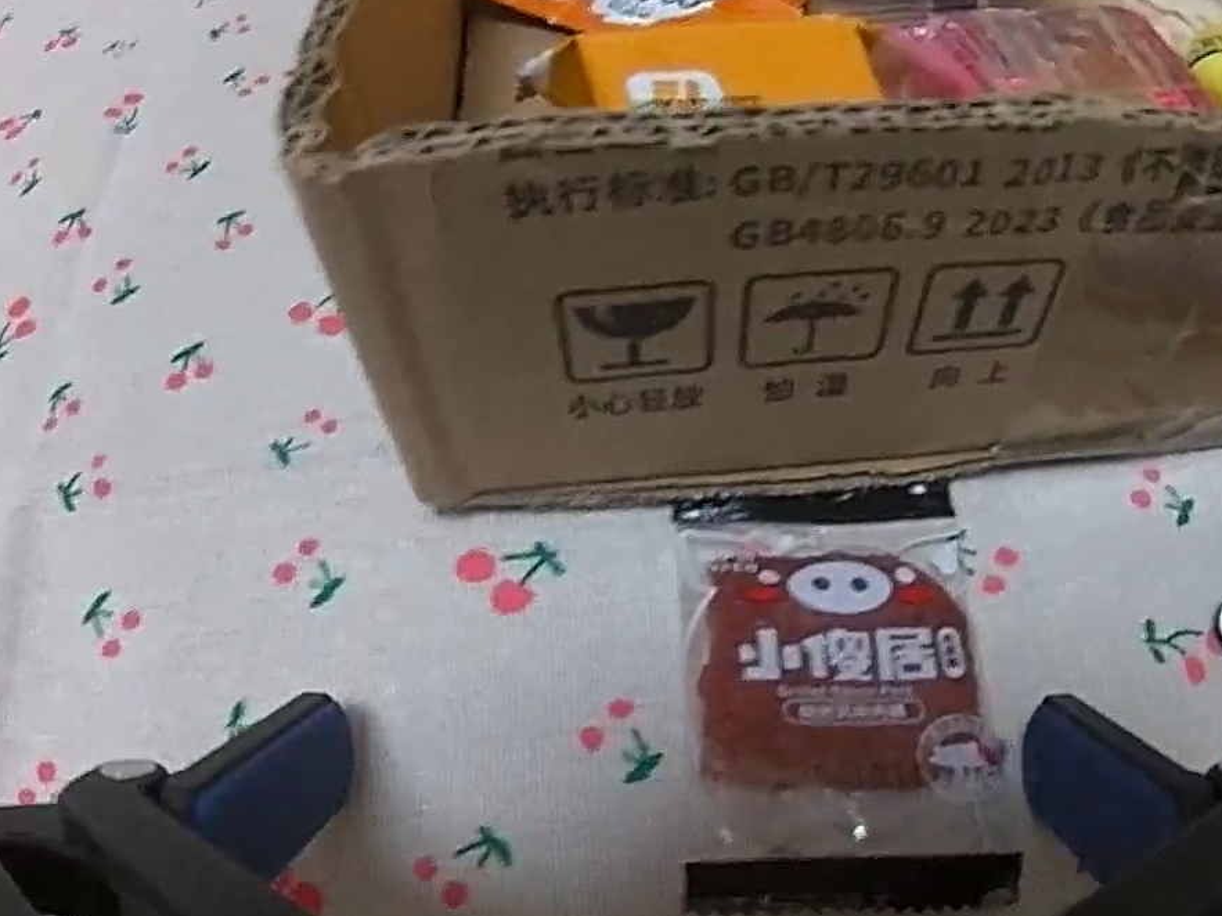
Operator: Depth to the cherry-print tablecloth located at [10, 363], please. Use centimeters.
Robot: 19.2 cm.
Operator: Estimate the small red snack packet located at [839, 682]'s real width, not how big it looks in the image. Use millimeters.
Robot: 44 mm.
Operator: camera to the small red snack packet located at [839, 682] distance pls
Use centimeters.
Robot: 15.5 cm.
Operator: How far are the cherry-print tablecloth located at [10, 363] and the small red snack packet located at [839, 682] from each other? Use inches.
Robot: 7.3 in.
